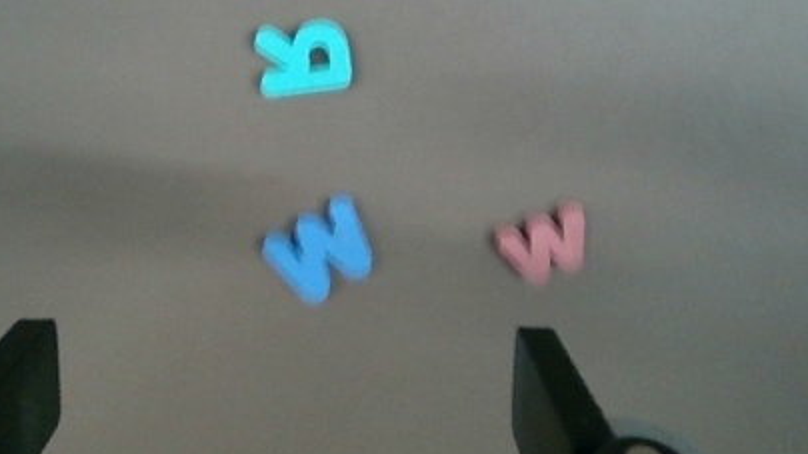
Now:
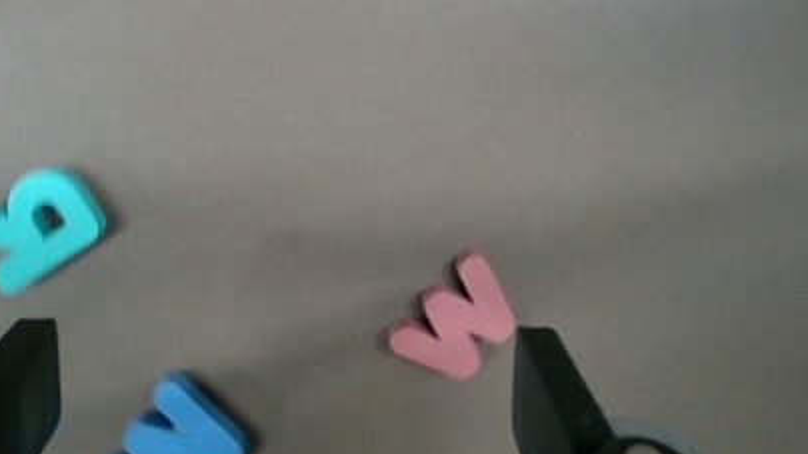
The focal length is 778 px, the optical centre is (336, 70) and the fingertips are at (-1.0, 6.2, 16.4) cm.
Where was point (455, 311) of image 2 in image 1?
[547, 237]
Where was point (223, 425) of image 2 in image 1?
[363, 240]
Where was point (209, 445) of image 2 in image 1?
[350, 249]
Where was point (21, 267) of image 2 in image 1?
[284, 81]
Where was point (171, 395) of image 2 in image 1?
[339, 205]
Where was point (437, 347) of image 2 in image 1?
[526, 257]
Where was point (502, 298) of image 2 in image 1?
[582, 243]
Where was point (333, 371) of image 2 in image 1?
[449, 239]
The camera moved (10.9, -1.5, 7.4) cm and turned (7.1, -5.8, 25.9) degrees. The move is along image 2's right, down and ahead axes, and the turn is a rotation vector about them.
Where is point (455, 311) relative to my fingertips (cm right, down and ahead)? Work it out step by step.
Same point in image 1: (547, 237)
Lens distortion: small
Without the rotation = (547, 237) rotated by (-7.1, 5.8, -25.9) degrees = (717, 210)
Disparity in x = 717 − 455 = 262 px
Pixels from centre = 717 − 336 = 381 px
Depth = (focal length × move right − pixels from centre × move ahead) / disparity = (778 × 10.9 − 381 × 7.4) / 262 = (8480.2 − 2819.4) / 262 = 5660.8 / 262 = 21.6 cm
Right of the camera = (x − centre x) × depth / focal length = (455 − 336) × 21.6 / 778 = 3.3 cm
Down from the camera = (y − centre y) × depth / focal length = (311 − 70) × 21.6 / 778 = 6.7 cm
From the fingertips = (right, down, depth) − fingertips = (3.3, 6.7, 21.6) − (-1.0, 6.2, 16.4) = (4.3, 0.5, 5.2) cm
Between the fingers? no
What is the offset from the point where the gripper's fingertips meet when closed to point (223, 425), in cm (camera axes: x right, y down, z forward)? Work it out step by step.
Same point in image 1: (363, 240)
Lens distortion: small
Without the rotation = (363, 240) rotated by (-7.1, 5.8, -25.9) degrees = (540, 295)
Disparity in x = 540 − 223 = 317 px
Pixels from centre = 540 − 336 = 204 px
Depth = (focal length × move right − pixels from centre × move ahead) / disparity = (778 × 10.9 − 204 × 7.4) / 317 = (8480.2 − 1509.6) / 317 = 6970.6 / 317 = 22.0 cm
Right of the camera = (x − centre x) × depth / focal length = (223 − 336) × 22.0 / 778 = -3.2 cm
Down from the camera = (y − centre y) × depth / focal length = (425 − 70) × 22.0 / 778 = 10.0 cm
From the fingertips = (right, down, depth) − fingertips = (-3.2, 10.0, 22.0) − (-1.0, 6.2, 16.4) = (-2.2, 3.8, 5.6) cm
Between the fingers? no
